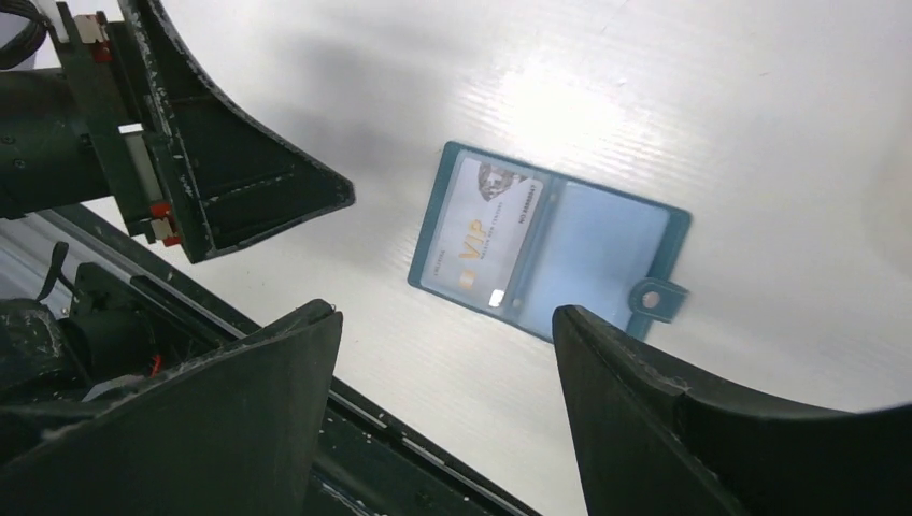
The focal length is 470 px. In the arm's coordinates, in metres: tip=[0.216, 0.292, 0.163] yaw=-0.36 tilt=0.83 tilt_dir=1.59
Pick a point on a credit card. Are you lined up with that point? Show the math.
Credit card: pixel (483, 228)
Going straight down, the gripper lands at: (539, 259)
Offset right in the picture ~ -0.037 m
Offset up in the picture ~ 0.018 m
Picture right, in the arm's axes = (cos(yaw), sin(yaw)) = (cos(-0.36), sin(-0.36)) = (0.936, -0.352)
Picture up, in the arm's axes = (-sin(yaw), cos(yaw)) = (0.352, 0.936)
Move = offset right * picture right + offset up * picture up = -0.037 * (0.936, -0.352) + 0.018 * (0.352, 0.936) = (-0.028, 0.030) m
Goal = tip + move = (0.216, 0.292) + (-0.028, 0.030) = (0.188, 0.322) m
Length of the move = sqrt((-0.028)**2 + 0.030**2) = 0.041 m
Lined up (within 0.02 m)? 0.041 >= 0.02, so no
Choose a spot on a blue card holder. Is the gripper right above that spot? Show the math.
Blue card holder: pixel (540, 241)
Going straight down, the gripper lands at: (539, 259)
Offset right in the picture ~ 0.000 m
Offset up in the picture ~ 0.012 m
Picture right, in the arm's axes = (cos(yaw), sin(yaw)) = (cos(-0.36), sin(-0.36)) = (0.936, -0.352)
Picture up, in the arm's axes = (-sin(yaw), cos(yaw)) = (0.352, 0.936)
Move = offset right * picture right + offset up * picture up = 0.000 * (0.936, -0.352) + 0.012 * (0.352, 0.936) = (0.004, 0.011) m
Goal = tip + move = (0.216, 0.292) + (0.004, 0.011) = (0.220, 0.303) m
Length of the move = sqrt(0.004**2 + 0.011**2) = 0.012 m
Lined up (within 0.02 m)? 0.012 < 0.02, so yes
